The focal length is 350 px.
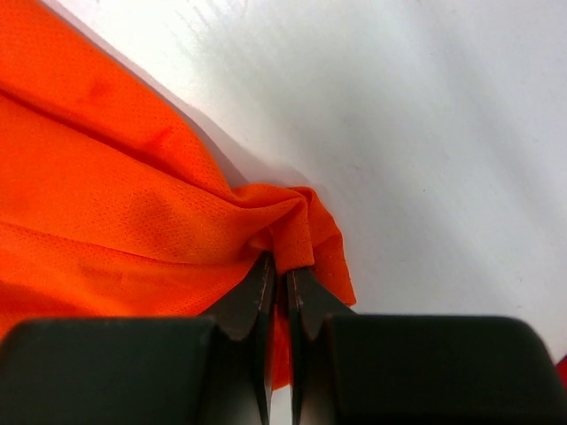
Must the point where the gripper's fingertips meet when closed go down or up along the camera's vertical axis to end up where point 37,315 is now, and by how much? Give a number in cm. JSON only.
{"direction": "down", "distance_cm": 2.1}

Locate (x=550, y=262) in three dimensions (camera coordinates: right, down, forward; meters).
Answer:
(0.129, 0.025, 0.164)

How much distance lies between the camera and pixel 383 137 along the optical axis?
132mm

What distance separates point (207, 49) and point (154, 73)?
0.78 inches

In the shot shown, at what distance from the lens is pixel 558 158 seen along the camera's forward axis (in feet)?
0.462

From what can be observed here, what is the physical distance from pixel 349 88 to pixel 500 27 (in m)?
0.055

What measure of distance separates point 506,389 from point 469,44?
126 millimetres

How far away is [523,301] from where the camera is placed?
17.4 cm

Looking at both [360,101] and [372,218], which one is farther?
[372,218]

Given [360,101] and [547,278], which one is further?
[547,278]

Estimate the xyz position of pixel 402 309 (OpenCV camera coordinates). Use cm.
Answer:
(6.0, 4.8, 17.0)

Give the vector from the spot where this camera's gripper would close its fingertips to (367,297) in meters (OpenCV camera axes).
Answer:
(0.041, 0.020, 0.016)

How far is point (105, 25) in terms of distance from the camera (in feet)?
0.360

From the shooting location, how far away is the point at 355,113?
12.7cm

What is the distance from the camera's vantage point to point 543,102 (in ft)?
0.428

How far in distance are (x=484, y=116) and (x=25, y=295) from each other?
7.44 inches

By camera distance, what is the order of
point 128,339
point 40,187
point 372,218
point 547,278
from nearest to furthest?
point 128,339 → point 40,187 → point 372,218 → point 547,278

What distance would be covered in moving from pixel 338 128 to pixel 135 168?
2.89 inches

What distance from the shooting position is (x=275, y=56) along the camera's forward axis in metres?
0.117

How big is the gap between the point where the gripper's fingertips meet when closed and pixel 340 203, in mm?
35

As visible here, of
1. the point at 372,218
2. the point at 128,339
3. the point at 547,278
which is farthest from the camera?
the point at 547,278

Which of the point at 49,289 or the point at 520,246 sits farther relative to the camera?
the point at 520,246

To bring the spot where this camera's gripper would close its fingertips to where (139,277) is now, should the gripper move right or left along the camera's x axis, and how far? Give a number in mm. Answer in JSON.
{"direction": "left", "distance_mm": 53}

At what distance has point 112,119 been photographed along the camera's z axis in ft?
0.375

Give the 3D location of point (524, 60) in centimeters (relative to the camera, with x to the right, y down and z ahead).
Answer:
(8.7, -5.4, 12.3)

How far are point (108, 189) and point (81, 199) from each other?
0.034 ft

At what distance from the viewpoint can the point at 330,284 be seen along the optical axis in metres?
0.141
